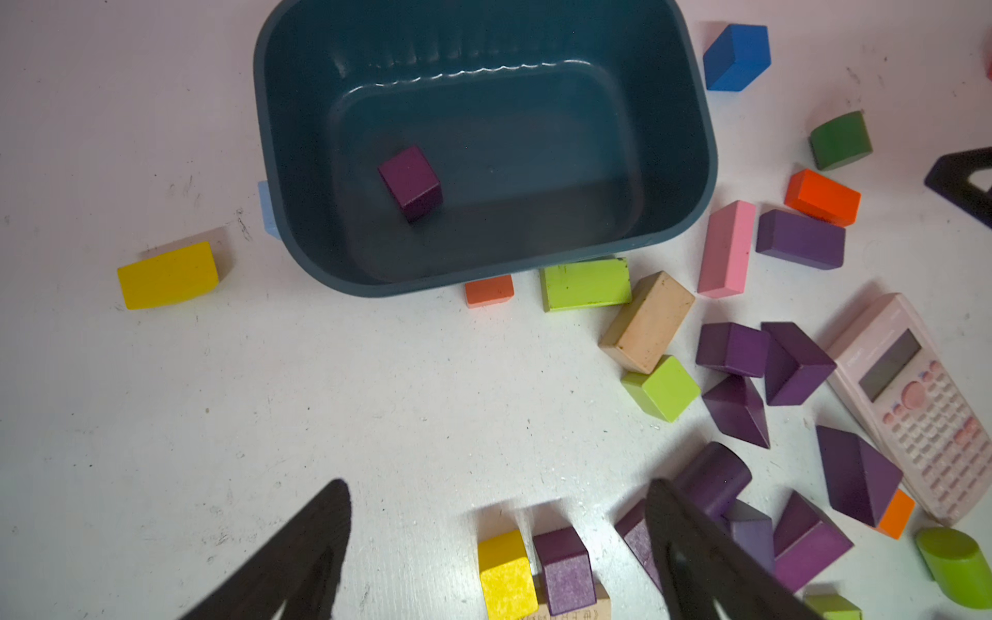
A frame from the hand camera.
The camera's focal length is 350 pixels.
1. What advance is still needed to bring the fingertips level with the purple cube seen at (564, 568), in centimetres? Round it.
5 centimetres.
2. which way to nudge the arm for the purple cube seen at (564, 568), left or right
Right.
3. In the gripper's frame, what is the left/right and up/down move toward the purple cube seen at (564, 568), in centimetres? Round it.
4 centimetres right, 13 centimetres down.
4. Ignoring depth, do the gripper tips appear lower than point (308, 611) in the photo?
No.
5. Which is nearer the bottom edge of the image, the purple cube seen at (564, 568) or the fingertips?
The purple cube seen at (564, 568).
